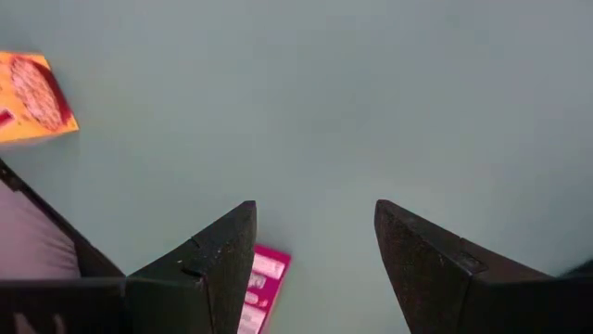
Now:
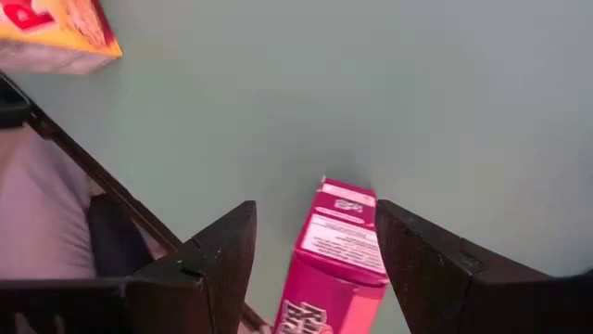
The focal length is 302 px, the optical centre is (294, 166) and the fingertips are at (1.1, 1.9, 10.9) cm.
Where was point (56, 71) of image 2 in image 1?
[19, 146]
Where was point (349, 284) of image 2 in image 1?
out of view
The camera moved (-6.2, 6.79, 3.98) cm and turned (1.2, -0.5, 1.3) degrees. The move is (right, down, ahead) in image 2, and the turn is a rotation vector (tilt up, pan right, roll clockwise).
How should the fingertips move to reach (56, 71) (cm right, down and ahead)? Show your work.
In image 1: (19, 146)
Lens distortion: small
Without the rotation = (19, 146) rotated by (-1.2, 0.5, -1.3) degrees = (24, 159)
Shift in y = 159 - 71 = 88 px
Pixels from centre = 159 - 166 = -7 px
Depth = (focal length * move down - pixels from centre * move ahead) / shift = (302 * 6.79 - (-7) * 3.98) / 88 = (2050.58 - (-27.86)) / 88 = 2078.44 / 88 = 23.6 cm
Right of the camera: about -18.9 cm
Down from the camera: about -7.5 cm
From the fingertips = (right, down, depth) - fingertips = (-18.9, -7.5, 23.6) - (1.1, 1.9, 10.9) = (-20.0, -9.4, 12.7) cm
Would the fingertips close on that exact spot? no
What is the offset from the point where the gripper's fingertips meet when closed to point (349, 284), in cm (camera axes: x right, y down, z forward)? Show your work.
In image 1: out of view, so can't triangulate
Depth by eye: about 12.4 cm
Right of the camera = (x - centre x) * depth / focal length = (349 - 294) * 12.4 / 302 = 2.3 cm
Down from the camera = (y - centre y) * depth / focal length = (284 - 166) * 12.4 / 302 = 4.8 cm
From the fingertips = (right, down, depth) - fingertips = (2.3, 4.8, 12.4) - (1.1, 1.9, 10.9) = (1.2, 2.9, 1.5) cm
Would the fingertips close on that exact spot? no
